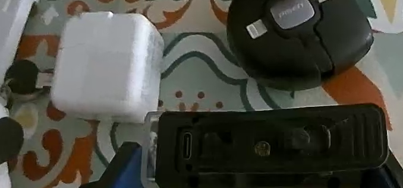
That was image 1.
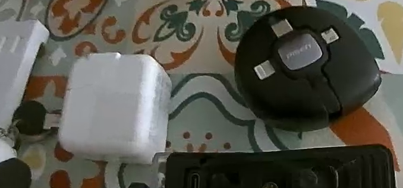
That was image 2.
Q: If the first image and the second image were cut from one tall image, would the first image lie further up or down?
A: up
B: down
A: B
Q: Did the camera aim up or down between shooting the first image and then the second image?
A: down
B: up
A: B
